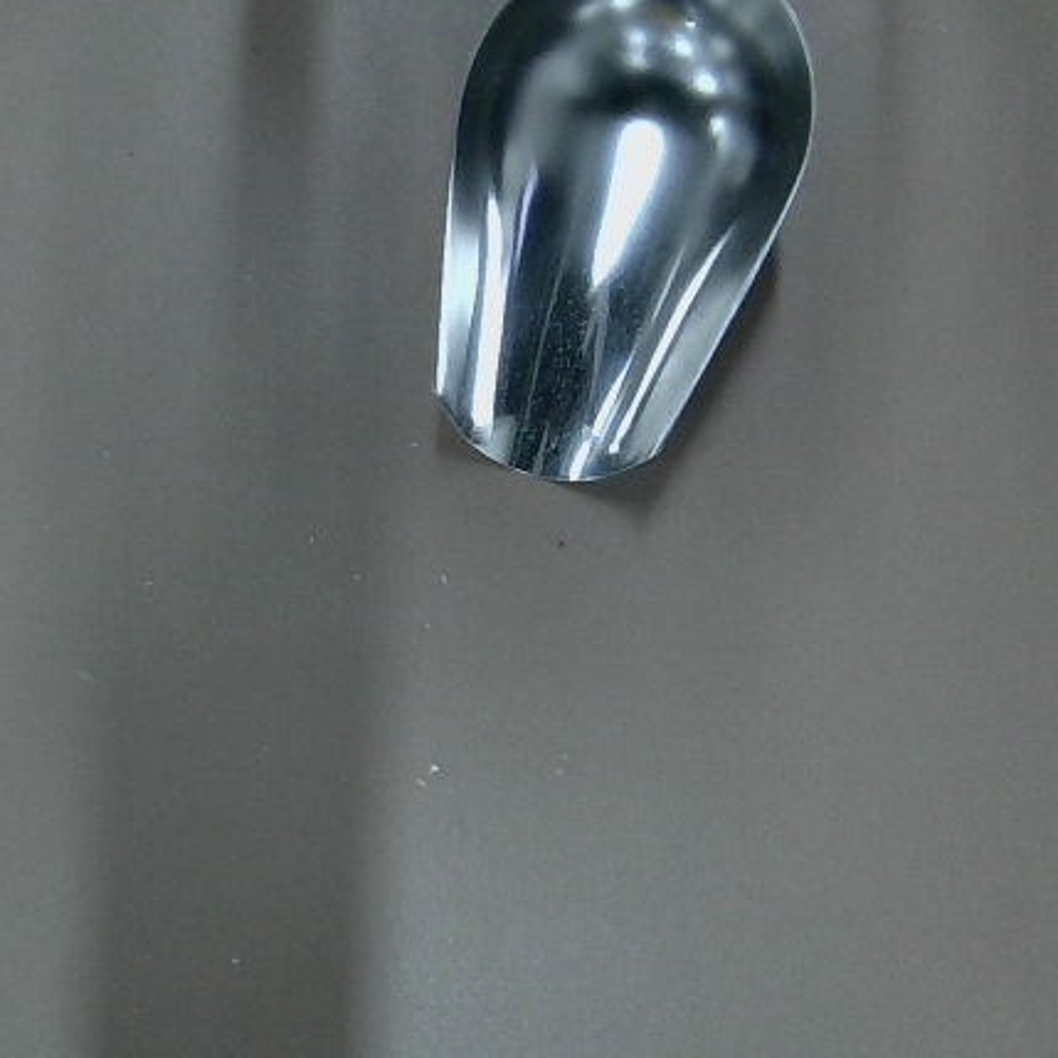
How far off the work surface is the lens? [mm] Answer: 356 millimetres.
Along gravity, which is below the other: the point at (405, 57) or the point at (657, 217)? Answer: The point at (405, 57).
